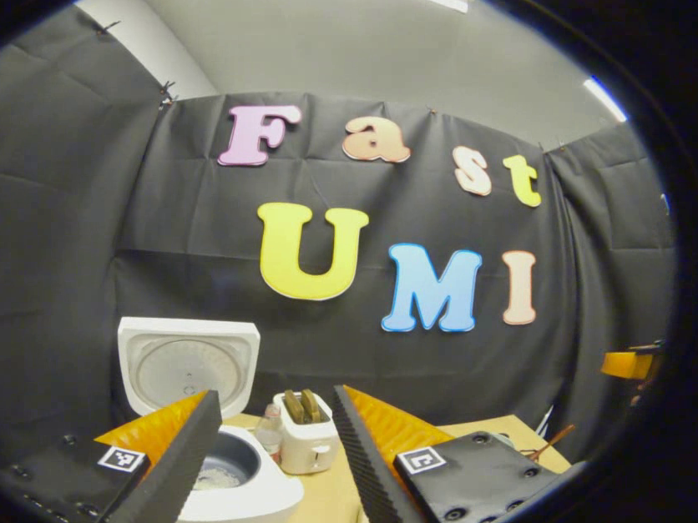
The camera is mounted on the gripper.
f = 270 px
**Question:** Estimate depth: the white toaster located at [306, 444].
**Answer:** 42.8 centimeters

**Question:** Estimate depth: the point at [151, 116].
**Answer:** 80.8 centimeters

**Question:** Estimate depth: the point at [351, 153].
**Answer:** 93.0 centimeters

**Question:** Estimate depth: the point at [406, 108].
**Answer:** 100.0 centimeters

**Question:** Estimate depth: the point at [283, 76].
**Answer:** 214.4 centimeters

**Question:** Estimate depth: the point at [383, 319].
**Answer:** 83.7 centimeters

